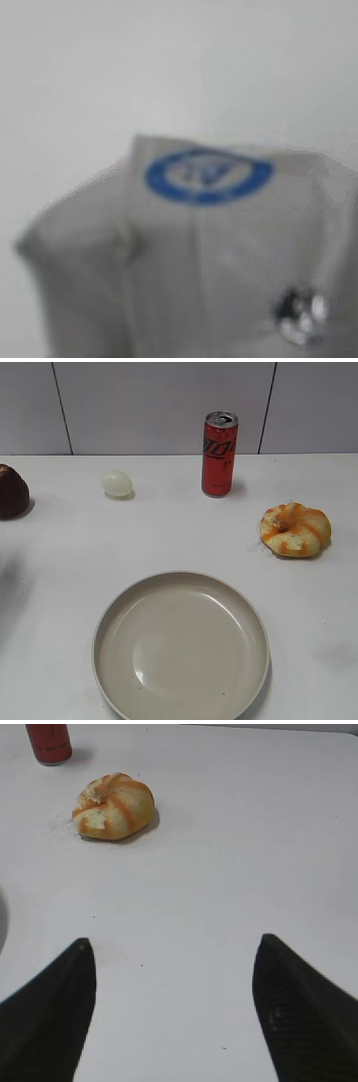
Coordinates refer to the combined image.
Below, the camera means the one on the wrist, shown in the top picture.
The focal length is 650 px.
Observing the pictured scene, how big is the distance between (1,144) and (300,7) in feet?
0.420

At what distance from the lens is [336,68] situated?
0.248 m

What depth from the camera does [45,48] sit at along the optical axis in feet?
0.856

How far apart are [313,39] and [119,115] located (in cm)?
8.1

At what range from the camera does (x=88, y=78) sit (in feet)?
0.850

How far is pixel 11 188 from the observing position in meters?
0.259

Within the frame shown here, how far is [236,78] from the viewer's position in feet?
0.831

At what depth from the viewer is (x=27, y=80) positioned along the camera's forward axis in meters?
0.261

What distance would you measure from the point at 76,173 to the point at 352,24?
0.397ft

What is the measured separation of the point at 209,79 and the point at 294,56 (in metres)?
0.034

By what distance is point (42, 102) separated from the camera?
26.0 centimetres

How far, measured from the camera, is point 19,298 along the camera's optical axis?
25.7 cm

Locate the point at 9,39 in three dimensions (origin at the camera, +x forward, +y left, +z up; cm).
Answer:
(26.2, 6.7, 5.5)

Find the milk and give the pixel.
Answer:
(207, 338)

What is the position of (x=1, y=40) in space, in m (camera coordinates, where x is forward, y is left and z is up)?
(0.263, 0.070, 0.055)
